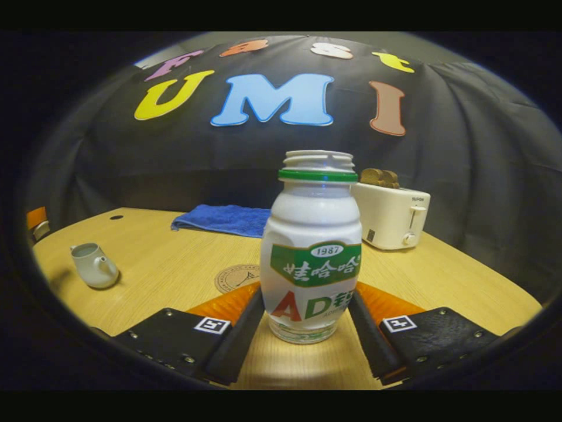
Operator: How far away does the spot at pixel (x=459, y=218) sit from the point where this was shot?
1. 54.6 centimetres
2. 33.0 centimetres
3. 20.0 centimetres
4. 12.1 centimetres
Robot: 1.
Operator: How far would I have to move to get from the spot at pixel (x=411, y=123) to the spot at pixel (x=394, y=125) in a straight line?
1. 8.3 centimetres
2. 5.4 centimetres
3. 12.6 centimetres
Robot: 1.
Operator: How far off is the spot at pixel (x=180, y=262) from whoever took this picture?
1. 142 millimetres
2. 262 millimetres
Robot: 2.
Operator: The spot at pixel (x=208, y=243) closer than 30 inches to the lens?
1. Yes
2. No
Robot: 1.
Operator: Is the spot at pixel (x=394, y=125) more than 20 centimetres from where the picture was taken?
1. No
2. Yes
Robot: 2.
